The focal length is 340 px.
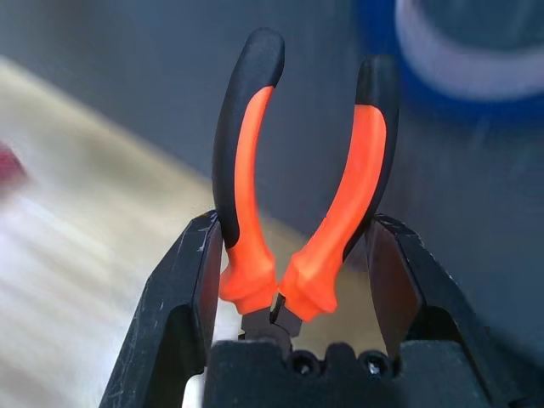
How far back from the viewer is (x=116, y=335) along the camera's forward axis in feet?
0.74

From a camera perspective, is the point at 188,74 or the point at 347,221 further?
the point at 188,74

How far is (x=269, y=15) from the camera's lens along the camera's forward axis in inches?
6.90

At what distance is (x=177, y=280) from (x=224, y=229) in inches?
1.25

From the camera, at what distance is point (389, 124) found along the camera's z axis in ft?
0.36

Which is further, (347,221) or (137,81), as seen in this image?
(137,81)

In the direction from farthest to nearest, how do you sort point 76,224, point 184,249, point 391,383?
1. point 76,224
2. point 184,249
3. point 391,383

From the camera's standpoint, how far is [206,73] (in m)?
0.22

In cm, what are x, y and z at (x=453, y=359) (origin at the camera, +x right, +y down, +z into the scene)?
(3.5, 2.9, 6.2)

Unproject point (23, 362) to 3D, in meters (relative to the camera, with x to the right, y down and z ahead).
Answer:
(-0.148, 0.097, 0.203)

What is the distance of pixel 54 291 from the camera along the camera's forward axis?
230mm

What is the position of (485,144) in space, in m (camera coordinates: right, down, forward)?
(0.109, -0.029, 0.167)

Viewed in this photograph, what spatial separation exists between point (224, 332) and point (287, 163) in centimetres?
13.0

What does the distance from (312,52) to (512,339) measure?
0.26 metres

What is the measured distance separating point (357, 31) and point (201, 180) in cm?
18.6

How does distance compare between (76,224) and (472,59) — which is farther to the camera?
(76,224)

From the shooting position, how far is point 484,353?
0.07 m

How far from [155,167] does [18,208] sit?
0.11 metres

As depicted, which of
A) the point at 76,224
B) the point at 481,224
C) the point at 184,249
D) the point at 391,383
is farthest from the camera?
the point at 76,224

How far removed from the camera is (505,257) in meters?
0.21

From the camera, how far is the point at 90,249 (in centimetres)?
25.3

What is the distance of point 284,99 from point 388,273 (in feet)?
0.45

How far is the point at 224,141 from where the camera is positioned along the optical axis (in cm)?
10.7
